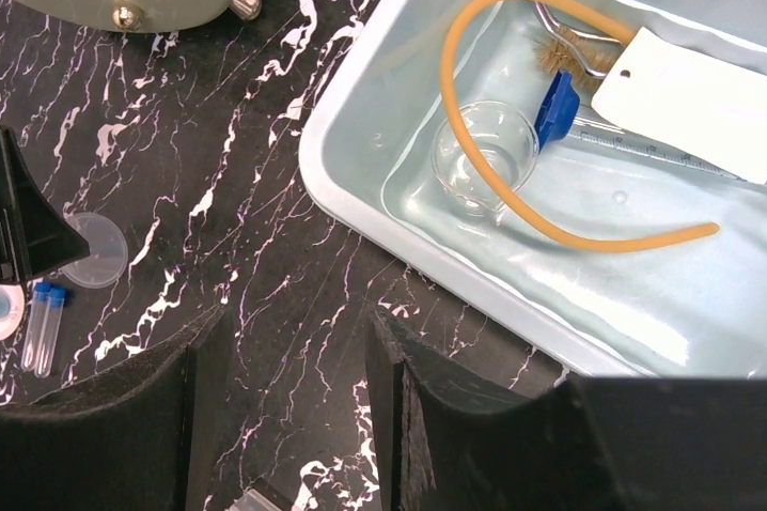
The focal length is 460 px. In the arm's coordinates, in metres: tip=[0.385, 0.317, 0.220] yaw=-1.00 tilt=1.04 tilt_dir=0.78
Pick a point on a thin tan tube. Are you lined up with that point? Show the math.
Thin tan tube: pixel (604, 246)
Where the gripper would land if it went straight down: (398, 317)
Error right in the picture ~ 0.126 m
Error up in the picture ~ 0.039 m
Picture right, in the arm's axes = (cos(yaw), sin(yaw)) = (cos(-1.00), sin(-1.00)) = (0.540, -0.841)
Picture up, in the arm's axes = (-sin(yaw), cos(yaw)) = (0.841, 0.540)
Move = error right * picture right + error up * picture up = 0.126 * (0.540, -0.841) + 0.039 * (0.841, 0.540) = (0.101, -0.085) m
Goal = tip + move = (0.385, 0.317) + (0.101, -0.085) = (0.486, 0.232) m
Distance to move = sqrt(0.101**2 + (-0.085)**2) = 0.132 m
Lined up (within 0.02 m)? 0.132 >= 0.02, so no
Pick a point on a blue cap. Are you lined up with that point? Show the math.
Blue cap: pixel (560, 105)
Where the gripper would land if it went straight down: (398, 317)
Error right in the picture ~ 0.107 m
Error up in the picture ~ 0.121 m
Picture right, in the arm's axes = (cos(yaw), sin(yaw)) = (cos(-1.00), sin(-1.00)) = (0.540, -0.841)
Picture up, in the arm's axes = (-sin(yaw), cos(yaw)) = (0.841, 0.540)
Move = error right * picture right + error up * picture up = 0.107 * (0.540, -0.841) + 0.121 * (0.841, 0.540) = (0.160, -0.025) m
Goal = tip + move = (0.385, 0.317) + (0.160, -0.025) = (0.545, 0.292) m
Distance to move = sqrt(0.160**2 + (-0.025)**2) = 0.162 m
Lined up (within 0.02 m)? 0.162 >= 0.02, so no
